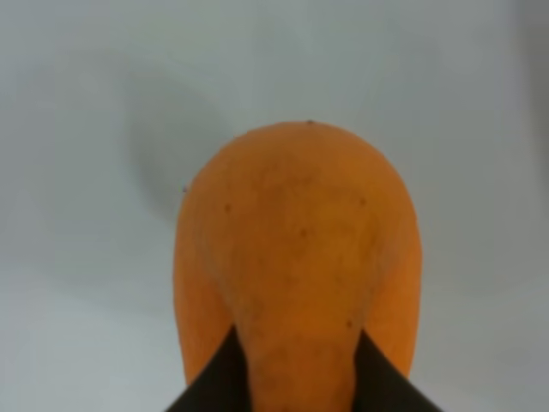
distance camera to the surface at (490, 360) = 9.3 cm
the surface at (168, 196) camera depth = 20.6 cm
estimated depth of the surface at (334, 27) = 19.3 cm
